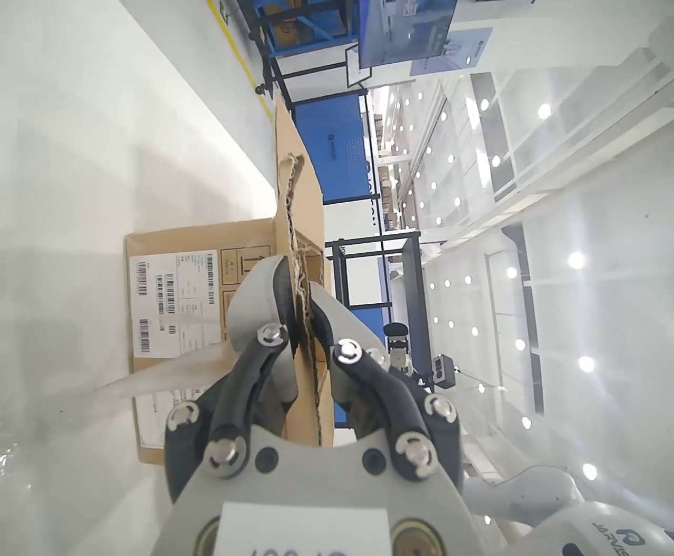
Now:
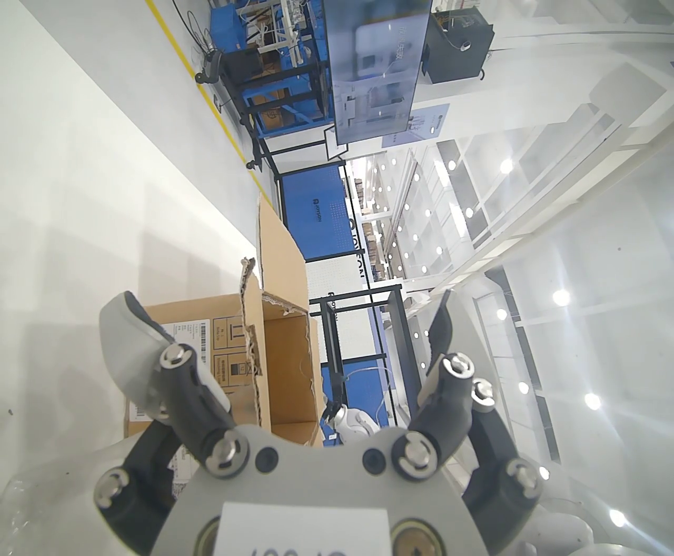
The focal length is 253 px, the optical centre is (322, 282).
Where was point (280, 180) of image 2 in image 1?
[293, 110]
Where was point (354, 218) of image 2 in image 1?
[371, 159]
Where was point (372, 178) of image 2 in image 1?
[394, 115]
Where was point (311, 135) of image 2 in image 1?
[331, 55]
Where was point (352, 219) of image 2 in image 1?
[368, 161]
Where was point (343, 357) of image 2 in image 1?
[351, 303]
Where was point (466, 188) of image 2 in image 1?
[496, 133]
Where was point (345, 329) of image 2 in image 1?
[352, 276]
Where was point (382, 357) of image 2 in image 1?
[387, 306]
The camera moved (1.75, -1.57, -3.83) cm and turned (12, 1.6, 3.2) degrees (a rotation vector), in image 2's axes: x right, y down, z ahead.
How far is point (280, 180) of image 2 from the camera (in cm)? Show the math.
Same point in image 1: (293, 110)
Lens distortion: small
Corrected for the turn = (293, 110) rotated by (-12, -1.6, -3.2) degrees = (282, 180)
Parallax in x = 282 − 280 = 2 px, too small to triangulate
Depth ≈ 394.9 cm
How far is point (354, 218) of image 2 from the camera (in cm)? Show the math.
Same point in image 1: (371, 159)
Lens distortion: small
Corrected for the turn = (371, 159) rotated by (-12, -1.6, -3.2) degrees = (355, 218)
Parallax in x = 355 − 354 = 1 px, too small to triangulate
Depth ≈ 365.8 cm
